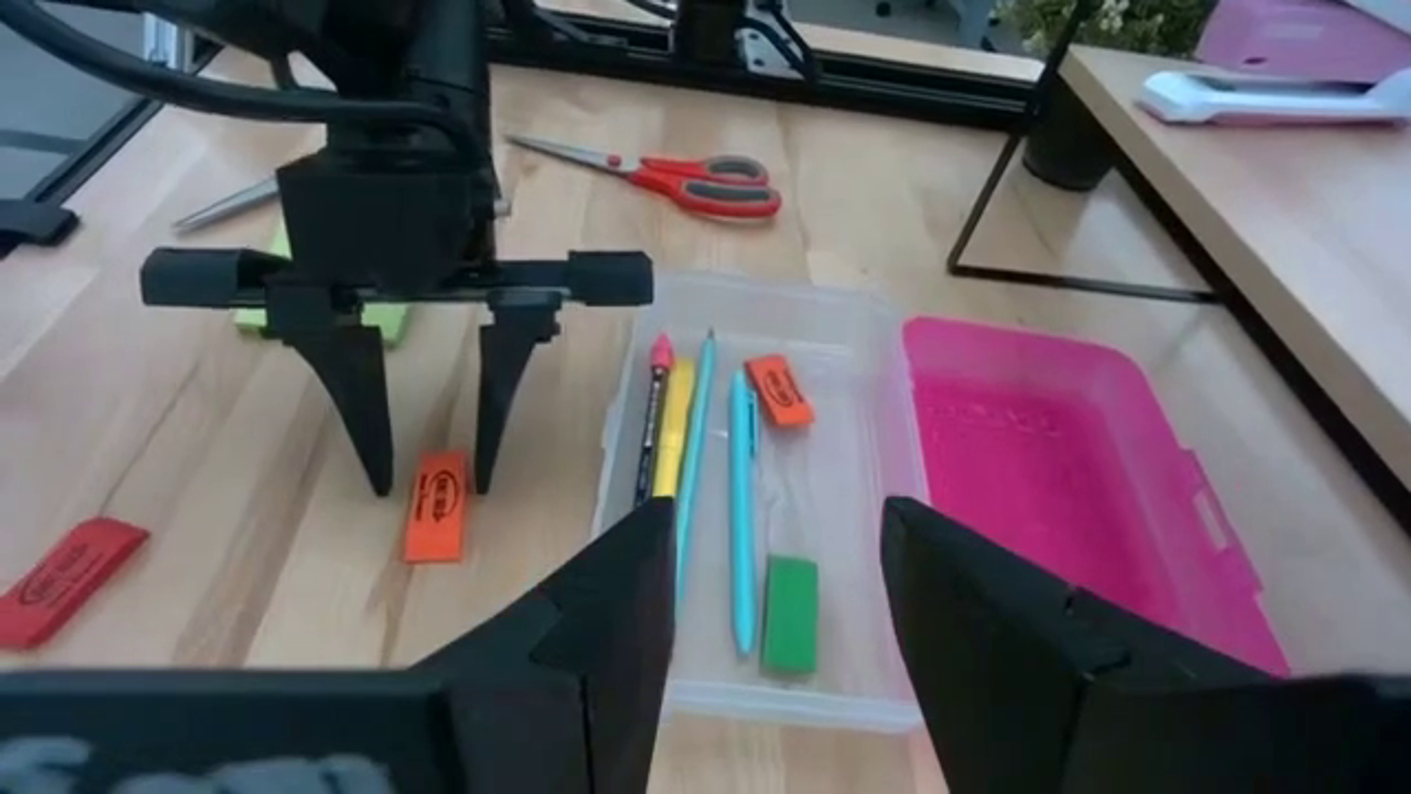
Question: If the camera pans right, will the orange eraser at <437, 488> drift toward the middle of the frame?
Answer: no

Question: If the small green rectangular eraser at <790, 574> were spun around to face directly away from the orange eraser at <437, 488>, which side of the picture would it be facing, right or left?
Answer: right

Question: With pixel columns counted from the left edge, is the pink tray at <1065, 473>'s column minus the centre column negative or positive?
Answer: positive

